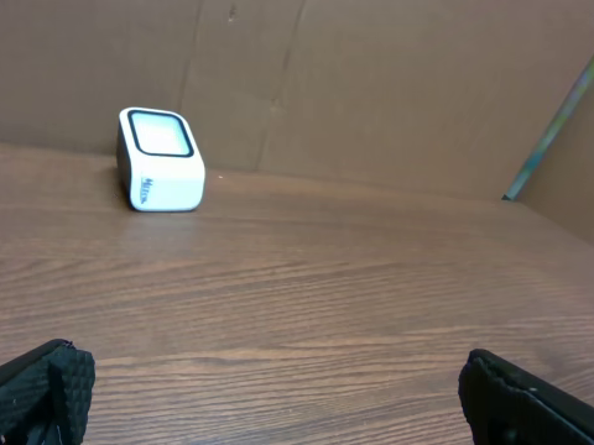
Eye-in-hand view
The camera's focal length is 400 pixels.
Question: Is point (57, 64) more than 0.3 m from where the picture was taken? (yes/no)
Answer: Yes.

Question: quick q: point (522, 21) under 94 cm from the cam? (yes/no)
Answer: Yes.

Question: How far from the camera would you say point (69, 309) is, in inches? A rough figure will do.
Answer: It's 12 in away.

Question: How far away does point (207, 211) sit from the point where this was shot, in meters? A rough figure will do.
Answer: The depth is 0.51 m.

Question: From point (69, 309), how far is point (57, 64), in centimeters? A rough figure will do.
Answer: Best guess: 35 cm.

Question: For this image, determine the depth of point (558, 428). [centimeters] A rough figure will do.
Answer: Around 7 cm.

